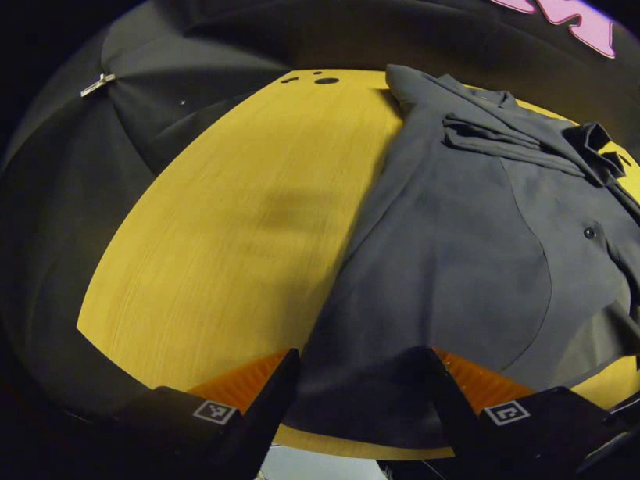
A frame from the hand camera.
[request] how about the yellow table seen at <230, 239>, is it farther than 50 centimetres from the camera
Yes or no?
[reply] no
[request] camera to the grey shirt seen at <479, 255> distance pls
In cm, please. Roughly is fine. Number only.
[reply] 17
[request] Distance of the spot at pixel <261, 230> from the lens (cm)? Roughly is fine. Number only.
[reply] 22
